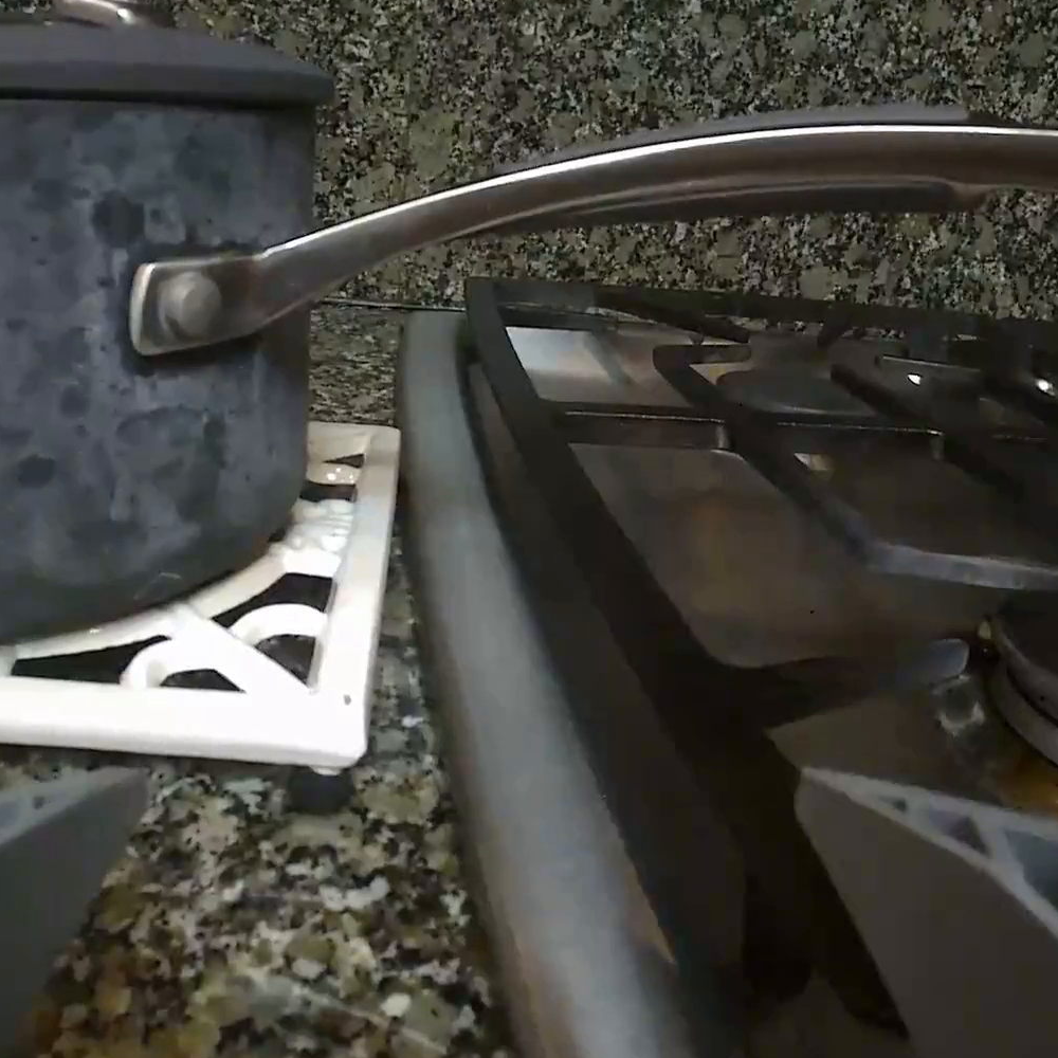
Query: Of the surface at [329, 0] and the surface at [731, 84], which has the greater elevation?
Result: the surface at [329, 0]
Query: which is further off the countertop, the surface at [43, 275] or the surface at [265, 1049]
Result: the surface at [43, 275]
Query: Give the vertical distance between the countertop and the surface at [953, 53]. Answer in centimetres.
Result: about 17.5 centimetres
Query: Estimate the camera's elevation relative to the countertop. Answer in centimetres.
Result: about 12.1 centimetres
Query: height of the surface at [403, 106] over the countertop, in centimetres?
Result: about 11.4 centimetres
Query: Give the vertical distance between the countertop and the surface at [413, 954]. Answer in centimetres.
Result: about 0.0 centimetres
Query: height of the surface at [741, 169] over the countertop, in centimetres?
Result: about 11.3 centimetres
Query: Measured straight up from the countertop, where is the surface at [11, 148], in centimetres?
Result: about 10.9 centimetres
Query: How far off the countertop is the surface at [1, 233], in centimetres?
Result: about 9.7 centimetres
